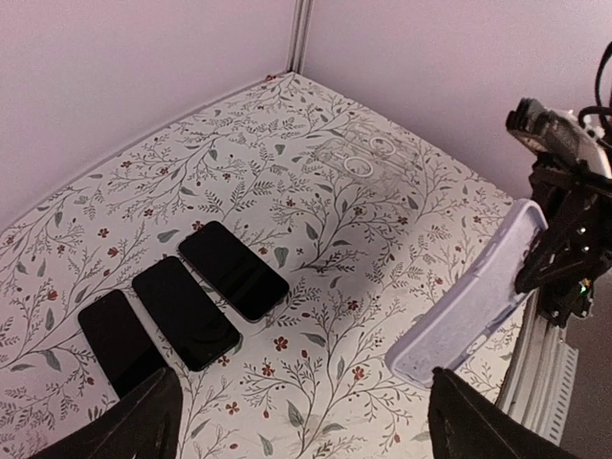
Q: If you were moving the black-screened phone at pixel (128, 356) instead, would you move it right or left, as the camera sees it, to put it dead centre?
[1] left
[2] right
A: 2
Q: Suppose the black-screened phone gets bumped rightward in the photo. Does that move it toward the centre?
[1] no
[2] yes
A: 2
